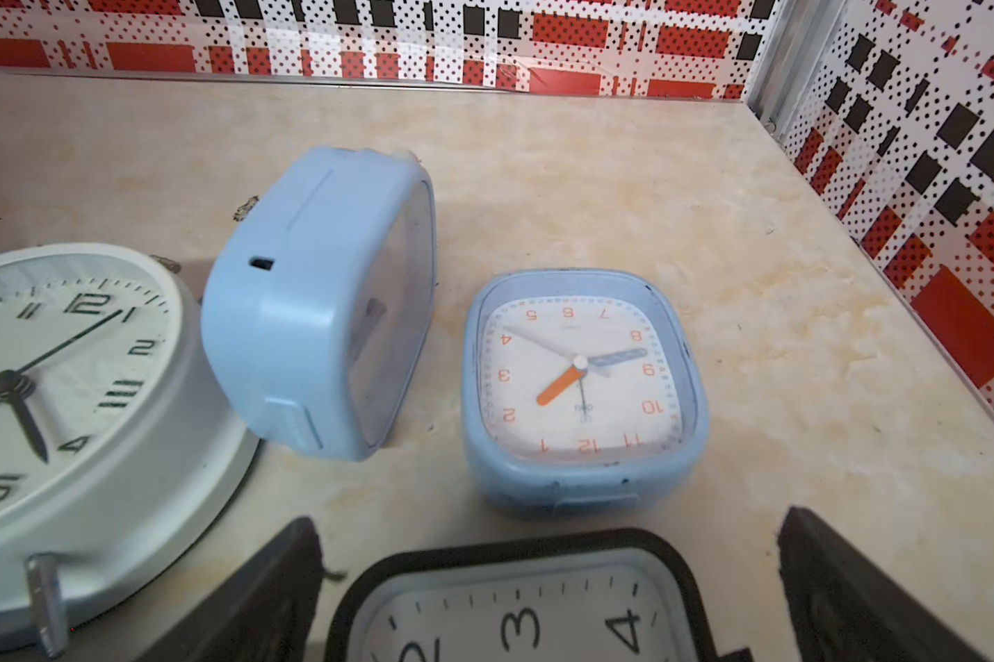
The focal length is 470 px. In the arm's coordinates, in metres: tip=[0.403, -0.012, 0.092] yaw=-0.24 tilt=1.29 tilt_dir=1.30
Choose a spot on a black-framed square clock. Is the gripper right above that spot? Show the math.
Black-framed square clock: pixel (520, 629)
Going straight down, the gripper lands at: (525, 616)
Offset right in the picture ≈ -0.001 m
Offset up in the picture ≈ -0.003 m
Picture right, in the arm's axes = (cos(yaw), sin(yaw)) = (cos(-0.24), sin(-0.24)) = (0.971, -0.238)
Picture up, in the arm's axes = (-sin(yaw), cos(yaw)) = (0.238, 0.971)
Move = offset right * picture right + offset up * picture up = -0.001 * (0.971, -0.238) + (-0.003) * (0.238, 0.971) = (-0.002, -0.003) m
Goal = tip + move = (0.403, -0.012) + (-0.002, -0.003) = (0.401, -0.015) m
Distance to move = sqrt((-0.002)^2 + (-0.003)^2) = 0.004 m
Lined up (within 0.02 m)? 0.004 < 0.02, so yes
